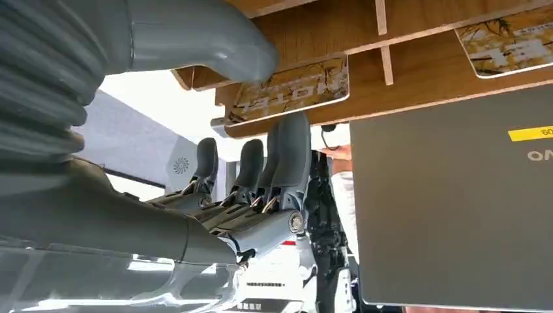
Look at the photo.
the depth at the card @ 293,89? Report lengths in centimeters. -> 12.3
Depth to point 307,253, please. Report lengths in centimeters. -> 191.8
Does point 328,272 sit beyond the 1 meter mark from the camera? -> yes
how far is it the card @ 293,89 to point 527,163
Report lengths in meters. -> 0.236
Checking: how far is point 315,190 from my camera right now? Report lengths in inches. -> 86.1
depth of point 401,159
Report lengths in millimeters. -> 273
